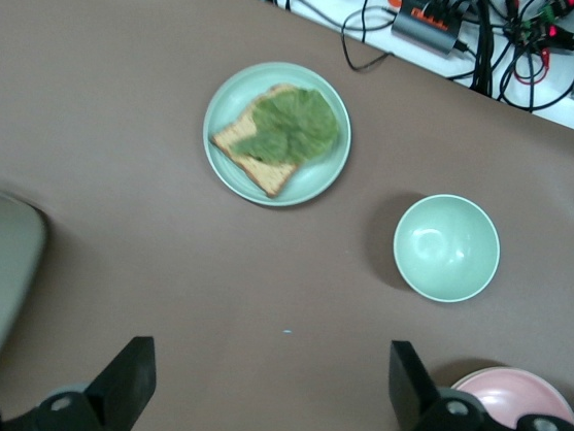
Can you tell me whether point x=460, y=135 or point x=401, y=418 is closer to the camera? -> Point x=401, y=418.
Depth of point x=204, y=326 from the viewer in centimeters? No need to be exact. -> Approx. 54 cm.
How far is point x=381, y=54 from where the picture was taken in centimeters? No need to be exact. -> Approx. 58 cm.
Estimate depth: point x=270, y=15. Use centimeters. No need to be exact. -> Approx. 59 cm.
